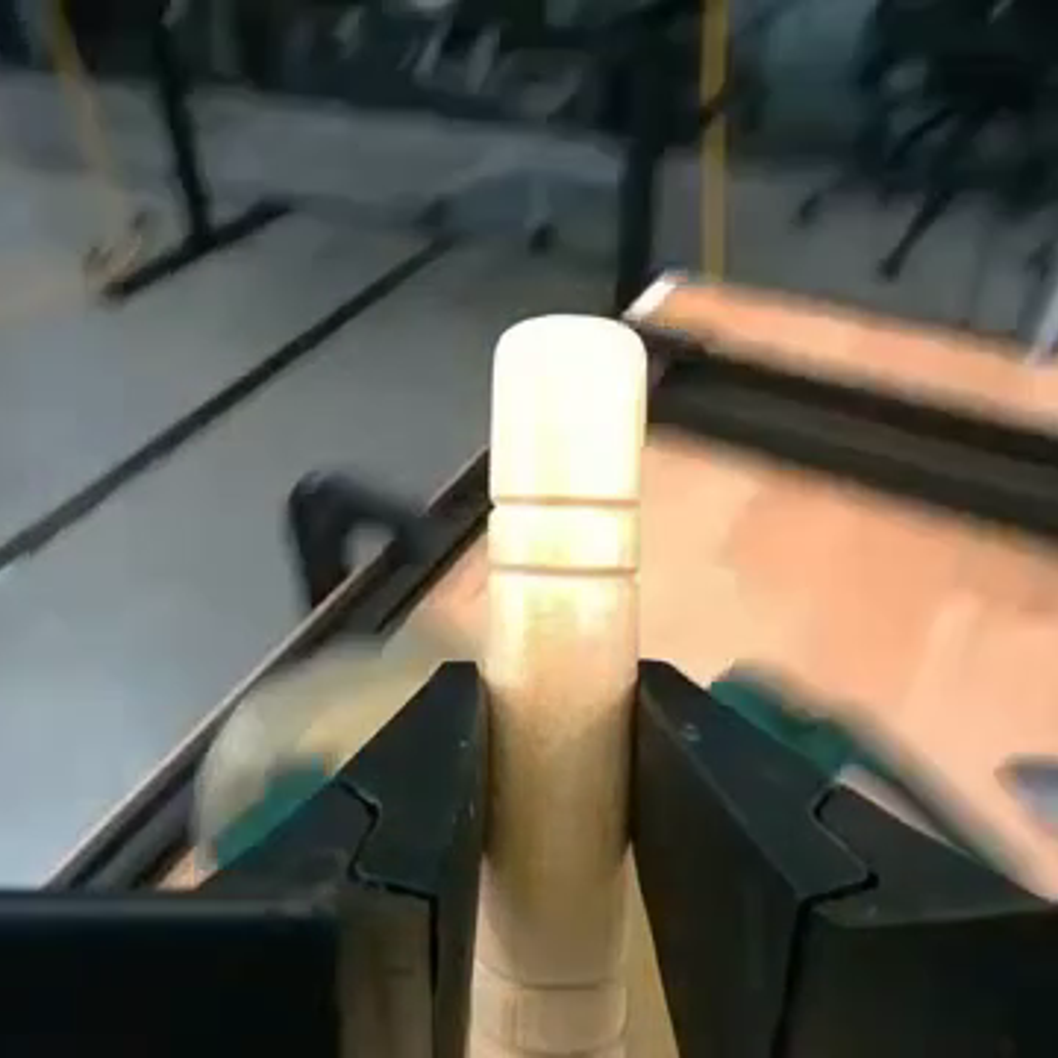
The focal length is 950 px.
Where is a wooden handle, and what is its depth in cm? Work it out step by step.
Location: (574, 362)
Opposite edges: (485, 684), (629, 689)
Span in pixels = sqrt((629 - 485)^2 + (689 - 684)^2) = 144 px
True span: about 1.5 cm
Depth = focal length * true span / span in pixels = 950 * 1.5 / 144 = 9.9 cm
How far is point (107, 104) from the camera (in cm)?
390.8
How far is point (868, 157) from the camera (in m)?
3.012
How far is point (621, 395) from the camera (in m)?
0.099
